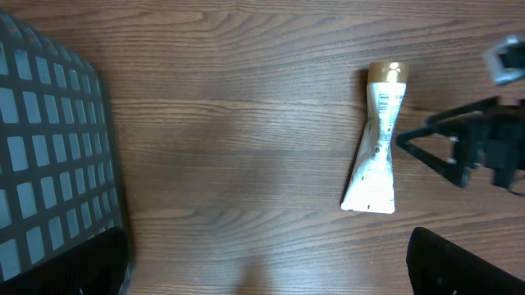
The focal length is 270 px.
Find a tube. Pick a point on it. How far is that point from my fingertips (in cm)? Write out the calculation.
Where the fingertips would meet: pixel (261, 242), depth ≈ 9.5 cm
Tube: pixel (369, 196), depth ≈ 37.4 cm
Ahead = object depth − fingertip depth = 37.4 − 9.5 = 27.9 cm
Right of the fingertips ≈ 15.0 cm
Down from the fingertips ≈ 3.4 cm
Distance = √(ahead² + right² + down²) = √(27.9² + 15.0² + 3.4²) = 31.9 cm
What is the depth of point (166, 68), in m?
0.38
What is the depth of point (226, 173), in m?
0.40
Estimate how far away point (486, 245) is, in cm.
40.6
